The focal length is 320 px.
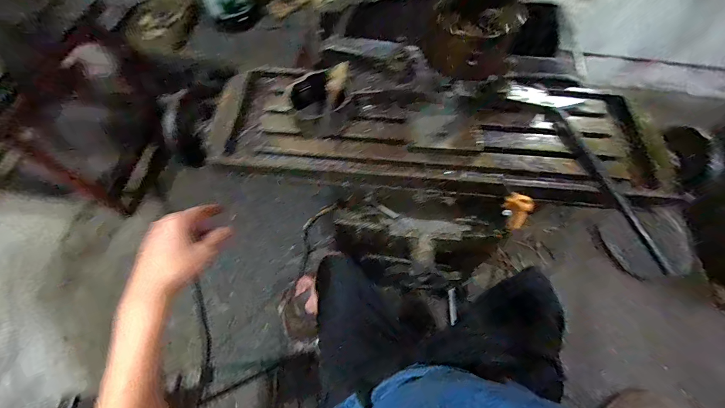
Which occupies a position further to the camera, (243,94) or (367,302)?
(367,302)

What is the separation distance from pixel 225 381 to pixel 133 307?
1.066 m

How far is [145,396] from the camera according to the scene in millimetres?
281

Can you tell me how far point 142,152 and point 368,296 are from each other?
1.389m

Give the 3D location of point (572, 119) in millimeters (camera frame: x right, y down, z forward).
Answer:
(396, -159, 593)

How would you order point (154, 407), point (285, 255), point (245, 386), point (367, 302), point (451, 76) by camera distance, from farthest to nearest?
1. point (285, 255)
2. point (245, 386)
3. point (367, 302)
4. point (451, 76)
5. point (154, 407)

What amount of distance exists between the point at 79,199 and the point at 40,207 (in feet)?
0.424

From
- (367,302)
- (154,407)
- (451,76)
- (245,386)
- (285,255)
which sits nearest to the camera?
(154,407)

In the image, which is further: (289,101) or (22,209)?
(22,209)

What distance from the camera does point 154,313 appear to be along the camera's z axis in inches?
12.26

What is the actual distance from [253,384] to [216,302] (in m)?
0.348

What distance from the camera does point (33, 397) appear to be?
1.152 meters

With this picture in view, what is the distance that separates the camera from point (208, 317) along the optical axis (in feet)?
4.123

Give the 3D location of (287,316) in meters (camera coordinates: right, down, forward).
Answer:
(-0.256, 0.383, 1.075)

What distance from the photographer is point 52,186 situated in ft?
4.237

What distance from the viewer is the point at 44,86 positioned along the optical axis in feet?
3.858

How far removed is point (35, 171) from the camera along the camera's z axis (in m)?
1.242

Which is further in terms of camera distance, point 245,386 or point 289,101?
point 245,386

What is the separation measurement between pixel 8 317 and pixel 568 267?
7.715 feet

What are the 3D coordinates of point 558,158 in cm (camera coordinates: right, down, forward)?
(34.5, -7.9, 55.5)

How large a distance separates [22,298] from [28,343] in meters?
0.179

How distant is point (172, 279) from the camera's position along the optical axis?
334mm

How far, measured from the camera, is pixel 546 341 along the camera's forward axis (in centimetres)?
60.3
